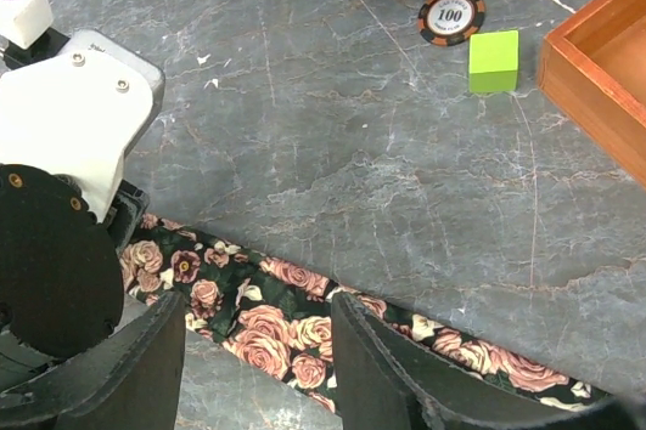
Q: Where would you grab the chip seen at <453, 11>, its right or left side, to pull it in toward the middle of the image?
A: left
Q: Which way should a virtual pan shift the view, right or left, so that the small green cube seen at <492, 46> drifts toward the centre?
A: right
